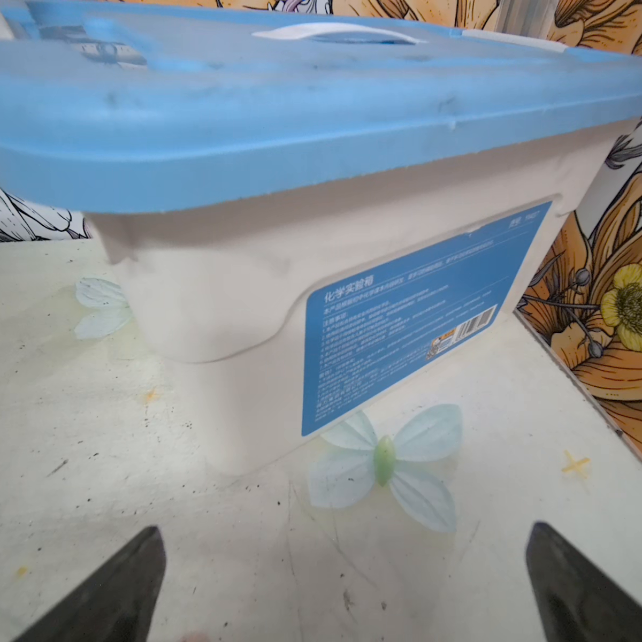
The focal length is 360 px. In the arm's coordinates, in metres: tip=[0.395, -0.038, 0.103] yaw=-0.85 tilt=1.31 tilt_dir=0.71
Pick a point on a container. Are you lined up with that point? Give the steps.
Container: pixel (361, 157)
Spot straight below the gripper: (331, 632)
Offset right in the image ≈ 0.000 m
Offset up in the image ≈ 0.062 m
Image right, in the arm's axes = (cos(yaw), sin(yaw)) = (cos(-0.85), sin(-0.85)) = (0.660, -0.751)
Image up, in the arm's axes = (-sin(yaw), cos(yaw)) = (0.751, 0.660)
Move = offset right × image right + offset up × image up = 0.000 × (0.660, -0.751) + 0.062 × (0.751, 0.660) = (0.047, 0.041) m
Target = tip + move = (0.395, -0.038) + (0.047, 0.041) = (0.442, 0.003) m
Distance to move = √(0.047² + 0.041²) = 0.062 m
Lined up (within 0.02 m)? 0.062 ≥ 0.02, so no
